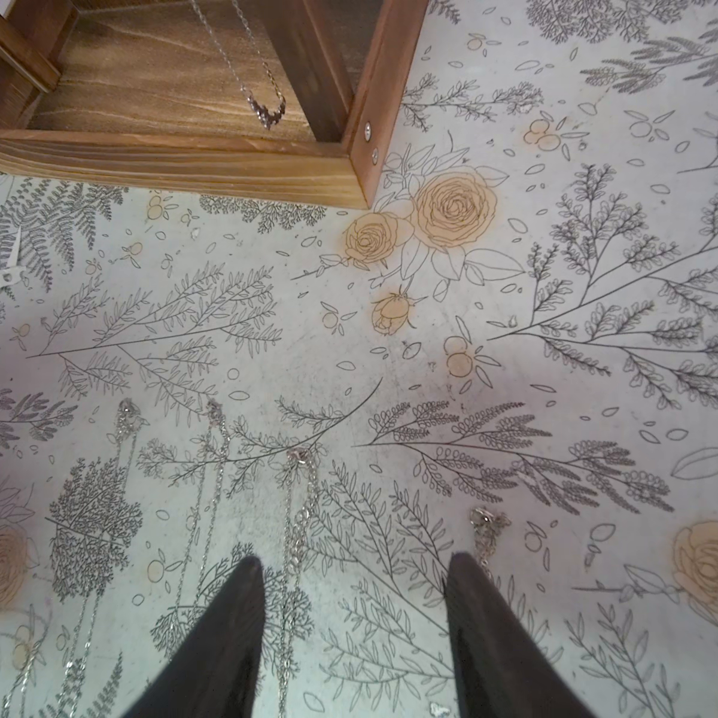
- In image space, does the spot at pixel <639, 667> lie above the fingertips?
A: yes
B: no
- B: no
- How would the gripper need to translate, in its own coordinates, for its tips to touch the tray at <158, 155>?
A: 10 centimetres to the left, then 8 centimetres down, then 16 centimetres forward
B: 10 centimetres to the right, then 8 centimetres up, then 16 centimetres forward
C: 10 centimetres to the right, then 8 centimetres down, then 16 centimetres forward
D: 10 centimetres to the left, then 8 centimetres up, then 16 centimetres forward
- D: 10 centimetres to the left, then 8 centimetres up, then 16 centimetres forward
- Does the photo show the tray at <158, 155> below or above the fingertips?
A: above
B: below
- A: above
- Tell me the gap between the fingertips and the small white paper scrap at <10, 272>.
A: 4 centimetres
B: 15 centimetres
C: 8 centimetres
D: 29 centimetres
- D: 29 centimetres
